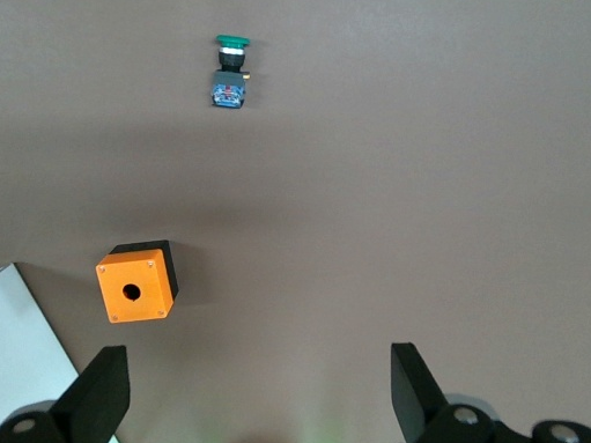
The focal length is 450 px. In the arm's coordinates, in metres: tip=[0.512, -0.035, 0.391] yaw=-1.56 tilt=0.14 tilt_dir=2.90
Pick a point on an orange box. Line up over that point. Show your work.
Orange box: at (137, 274)
Spot straight below the gripper: (289, 155)
Offset right in the picture ≈ -0.178 m
Offset up in the picture ≈ -0.129 m
Picture right, in the arm's axes = (cos(yaw), sin(yaw)) = (cos(-1.56), sin(-1.56)) = (0.011, -1.000)
Picture up, in the arm's axes = (-sin(yaw), cos(yaw)) = (1.000, 0.011)
Move = offset right × picture right + offset up × picture up = -0.178 × (0.011, -1.000) + (-0.129) × (1.000, 0.011) = (-0.131, 0.177) m
Goal = tip + move = (0.512, -0.035) + (-0.131, 0.177) = (0.381, 0.142) m
Length of the move = √((-0.131)² + 0.177²) = 0.220 m
Lined up before moving (within 0.02 m)? 0.220 ≥ 0.02, so no
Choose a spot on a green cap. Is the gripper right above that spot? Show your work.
Green cap: at (229, 42)
Spot straight below the gripper: (289, 155)
Offset right in the picture ≈ -0.064 m
Offset up in the picture ≈ 0.133 m
Picture right, in the arm's axes = (cos(yaw), sin(yaw)) = (cos(-1.56), sin(-1.56)) = (0.011, -1.000)
Picture up, in the arm's axes = (-sin(yaw), cos(yaw)) = (1.000, 0.011)
Move = offset right × picture right + offset up × picture up = -0.064 × (0.011, -1.000) + 0.133 × (1.000, 0.011) = (0.132, 0.065) m
Goal = tip + move = (0.512, -0.035) + (0.132, 0.065) = (0.644, 0.030) m
Length of the move = √(0.132² + 0.065²) = 0.147 m
Lined up (within 0.02 m)? 0.147 ≥ 0.02, so no
